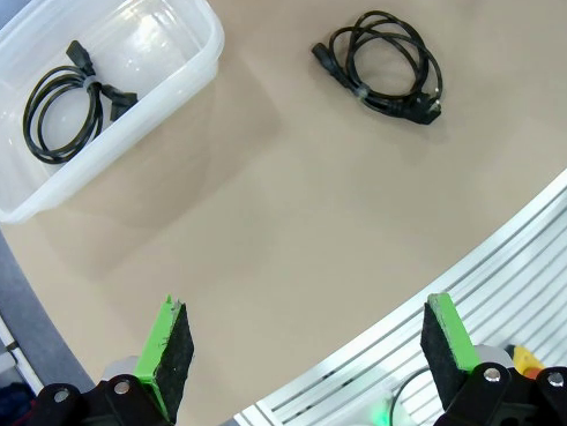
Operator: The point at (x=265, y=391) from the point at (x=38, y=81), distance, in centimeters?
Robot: About 50.7 cm.
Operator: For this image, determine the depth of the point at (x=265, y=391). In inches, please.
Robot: Depth: 19.5 in.
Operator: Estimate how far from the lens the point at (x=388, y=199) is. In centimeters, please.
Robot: About 49.3 cm from the camera.
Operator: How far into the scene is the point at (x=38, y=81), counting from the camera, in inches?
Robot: I'd estimate 19.1 in.
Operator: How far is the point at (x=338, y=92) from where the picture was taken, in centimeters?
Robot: 49.4 cm, roughly.
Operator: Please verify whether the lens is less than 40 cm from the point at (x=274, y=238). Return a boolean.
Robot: false
